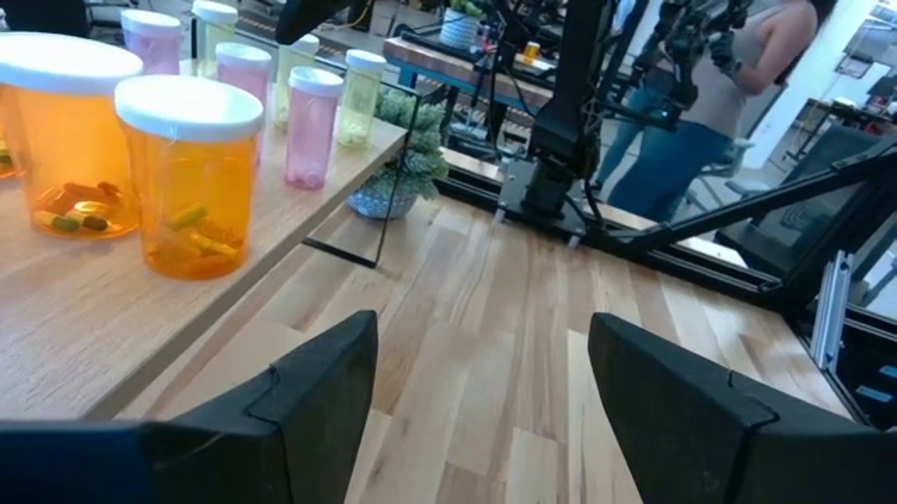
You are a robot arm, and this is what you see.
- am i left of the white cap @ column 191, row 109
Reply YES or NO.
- NO
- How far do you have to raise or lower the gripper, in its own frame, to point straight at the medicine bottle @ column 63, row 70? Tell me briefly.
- You'd move 6.2 cm up.
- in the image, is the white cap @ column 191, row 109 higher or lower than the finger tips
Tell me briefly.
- In the image, the white cap @ column 191, row 109 appears higher than the finger tips.
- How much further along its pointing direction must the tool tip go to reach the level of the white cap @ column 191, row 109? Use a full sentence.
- For the fingertips to be even with the white cap @ column 191, row 109, the arm must advance 5.8 cm.
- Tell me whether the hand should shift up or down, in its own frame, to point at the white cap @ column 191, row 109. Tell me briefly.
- It's up.
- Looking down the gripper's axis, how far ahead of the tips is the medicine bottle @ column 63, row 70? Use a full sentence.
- The medicine bottle @ column 63, row 70 lies ahead of the gripper tips, along the gripper axis, by 6.1 cm.
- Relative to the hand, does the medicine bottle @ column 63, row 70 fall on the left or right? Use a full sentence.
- Relative to my fingers, the medicine bottle @ column 63, row 70 is on my left.
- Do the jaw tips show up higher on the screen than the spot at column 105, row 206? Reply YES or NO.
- NO.
